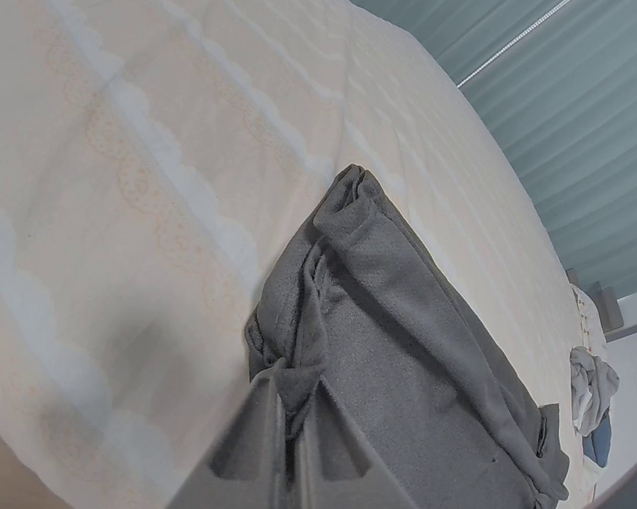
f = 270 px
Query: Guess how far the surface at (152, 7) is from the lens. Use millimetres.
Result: ~123 mm
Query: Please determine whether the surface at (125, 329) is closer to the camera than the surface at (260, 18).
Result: yes
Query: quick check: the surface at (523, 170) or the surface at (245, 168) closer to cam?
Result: the surface at (245, 168)
